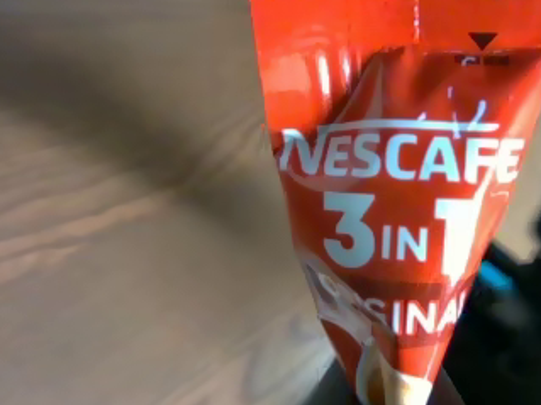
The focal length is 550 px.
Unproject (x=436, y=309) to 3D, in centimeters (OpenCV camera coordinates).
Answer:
(2.2, 1.4, 7.0)

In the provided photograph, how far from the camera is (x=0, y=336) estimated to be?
1.473 feet

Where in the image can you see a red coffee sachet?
(407, 185)

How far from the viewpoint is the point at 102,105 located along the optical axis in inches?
22.19

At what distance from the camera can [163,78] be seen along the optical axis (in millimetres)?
629

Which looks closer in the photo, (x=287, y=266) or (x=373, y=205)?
(x=373, y=205)

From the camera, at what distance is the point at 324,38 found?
73 mm

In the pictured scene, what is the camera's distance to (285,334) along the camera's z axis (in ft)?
2.138

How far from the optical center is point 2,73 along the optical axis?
1.654ft

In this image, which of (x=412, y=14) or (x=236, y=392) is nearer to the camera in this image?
(x=412, y=14)

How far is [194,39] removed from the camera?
0.678 metres

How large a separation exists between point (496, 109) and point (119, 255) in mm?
497

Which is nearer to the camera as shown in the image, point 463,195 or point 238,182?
point 463,195

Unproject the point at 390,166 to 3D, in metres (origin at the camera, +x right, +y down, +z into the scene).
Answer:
(0.016, -0.005, 0.070)

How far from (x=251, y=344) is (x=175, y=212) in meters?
0.164

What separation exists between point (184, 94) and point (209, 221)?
147mm

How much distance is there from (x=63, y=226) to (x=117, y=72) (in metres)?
0.173

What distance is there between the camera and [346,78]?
7.3 cm
